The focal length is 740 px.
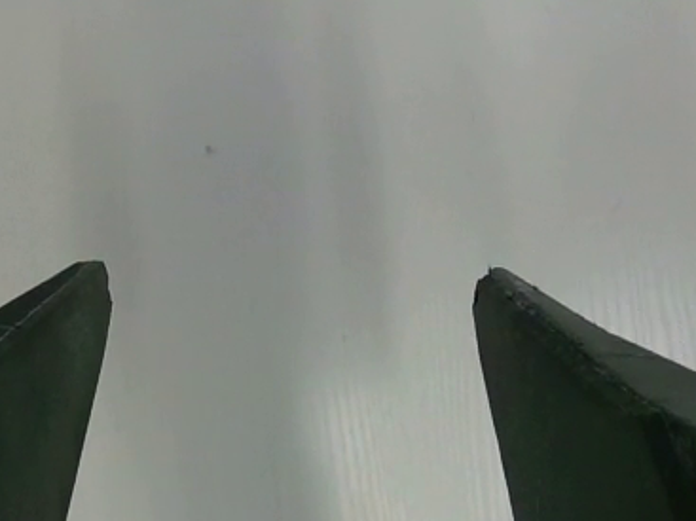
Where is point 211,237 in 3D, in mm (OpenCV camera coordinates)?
(-64, -11, 344)

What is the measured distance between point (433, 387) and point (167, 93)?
0.18 m

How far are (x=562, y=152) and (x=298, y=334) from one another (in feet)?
0.50

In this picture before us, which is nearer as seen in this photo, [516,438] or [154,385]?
[516,438]

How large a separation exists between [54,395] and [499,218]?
269 mm

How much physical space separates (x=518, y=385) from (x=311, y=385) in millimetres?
227

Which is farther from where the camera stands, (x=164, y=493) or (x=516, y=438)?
(x=164, y=493)

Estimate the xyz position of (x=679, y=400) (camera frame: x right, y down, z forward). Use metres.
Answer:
(0.036, 0.015, 0.087)

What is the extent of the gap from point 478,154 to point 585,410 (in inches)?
10.56

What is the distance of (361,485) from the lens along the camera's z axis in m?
0.34

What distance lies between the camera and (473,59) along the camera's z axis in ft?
1.17

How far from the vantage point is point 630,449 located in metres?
0.09

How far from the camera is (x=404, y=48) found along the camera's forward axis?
0.35 m

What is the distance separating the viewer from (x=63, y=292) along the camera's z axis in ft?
0.40

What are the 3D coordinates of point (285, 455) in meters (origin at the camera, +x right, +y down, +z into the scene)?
(-0.029, 0.088, 0.343)

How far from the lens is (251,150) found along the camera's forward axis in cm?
34.7

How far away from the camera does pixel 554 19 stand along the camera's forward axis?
0.36 m

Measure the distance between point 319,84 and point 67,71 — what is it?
0.402 feet

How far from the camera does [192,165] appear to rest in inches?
13.56

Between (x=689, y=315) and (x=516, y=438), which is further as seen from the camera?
(x=689, y=315)

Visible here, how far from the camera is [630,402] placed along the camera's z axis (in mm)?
87
